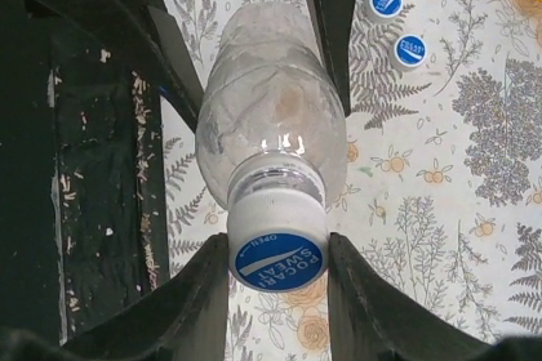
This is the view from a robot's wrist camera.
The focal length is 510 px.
Q: I'm curious, is the cap @ (278, 226) narrower than 3.9cm? (yes/no)
A: yes
Q: Which way in the image, up or down, should the robot move the cap @ (278, 226) to put it at the bottle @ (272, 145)?
A: up
Q: The spot occupied by the cap @ (278, 226) is where the blue label @ (275, 263) needs to end up; what move in the camera's left/right, up/down and forward/back directions gets it there?
A: 0.1cm to the right; 1.1cm up; 0.6cm back
